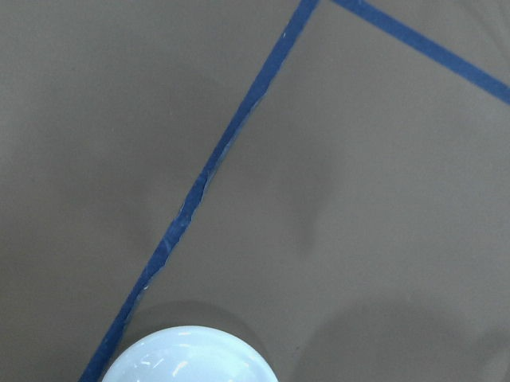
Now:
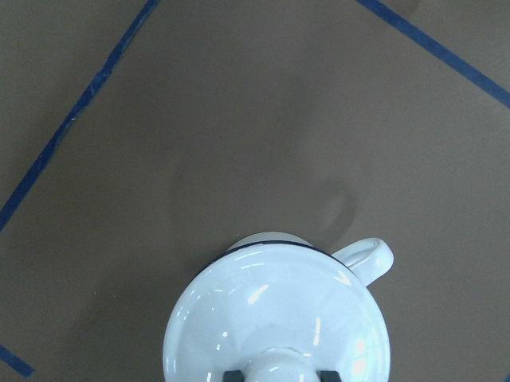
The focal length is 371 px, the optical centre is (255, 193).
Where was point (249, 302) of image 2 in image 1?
out of view
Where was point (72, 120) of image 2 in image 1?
[145, 289]
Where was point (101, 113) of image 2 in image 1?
[183, 275]
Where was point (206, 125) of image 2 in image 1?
[325, 278]
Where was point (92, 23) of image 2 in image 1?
[158, 156]
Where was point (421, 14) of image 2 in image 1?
out of view
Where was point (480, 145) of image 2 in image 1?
out of view
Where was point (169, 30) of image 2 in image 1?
[263, 158]
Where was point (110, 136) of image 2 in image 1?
[198, 304]
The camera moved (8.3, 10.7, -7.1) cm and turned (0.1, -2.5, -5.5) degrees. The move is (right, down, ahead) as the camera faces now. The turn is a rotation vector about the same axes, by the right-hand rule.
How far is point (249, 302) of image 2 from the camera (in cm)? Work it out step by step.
In image 1: out of view, so can't triangulate
Depth ≈ 16.8 cm
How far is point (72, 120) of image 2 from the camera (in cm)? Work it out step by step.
In image 1: (145, 289)
Lens distortion: small
Without the rotation = (145, 289) rotated by (-0.1, 2.5, 5.5) degrees = (154, 278)
Parallax in y = 278 - 120 = 158 px
Pixels from centre = 278 - 193 = 85 px
Depth = (focal length · move down - pixels from centre · move ahead) / parallax = (371 · 10.7 - 85 · (-7.1)) / 158 = (3969.7 - (-603.5)) / 158 = 4573.2 / 158 = 28.9 cm
